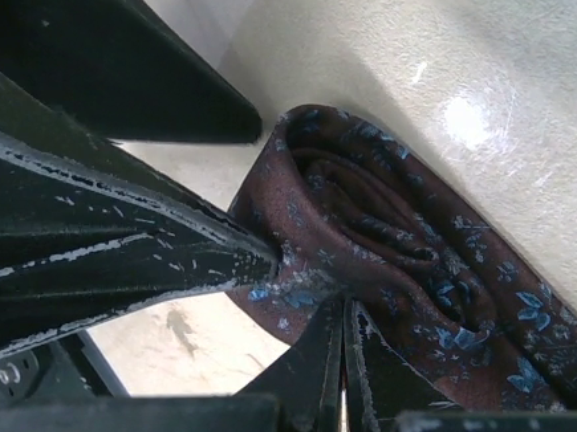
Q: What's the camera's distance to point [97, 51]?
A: Roughly 15.7 cm.
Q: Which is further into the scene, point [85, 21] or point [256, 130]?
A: point [256, 130]
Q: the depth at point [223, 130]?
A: 18.0 cm from the camera.
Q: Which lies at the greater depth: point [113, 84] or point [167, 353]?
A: point [167, 353]
